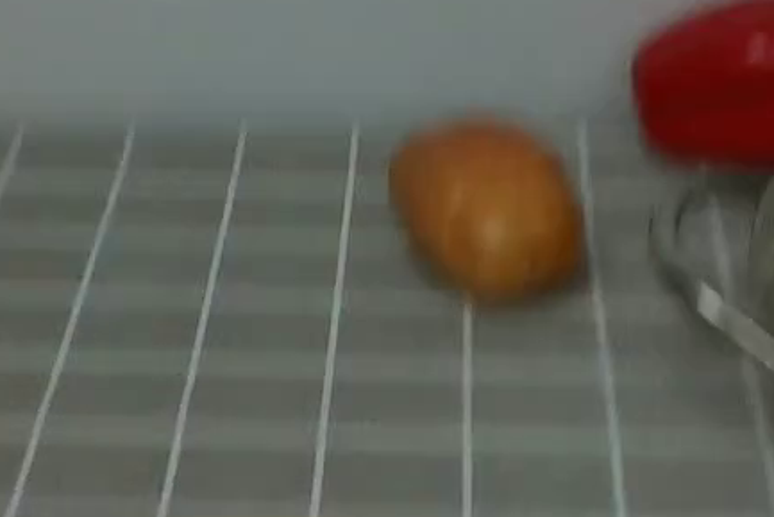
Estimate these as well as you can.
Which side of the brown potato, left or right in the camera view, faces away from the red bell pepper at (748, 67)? left
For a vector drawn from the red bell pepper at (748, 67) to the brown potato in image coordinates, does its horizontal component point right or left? left
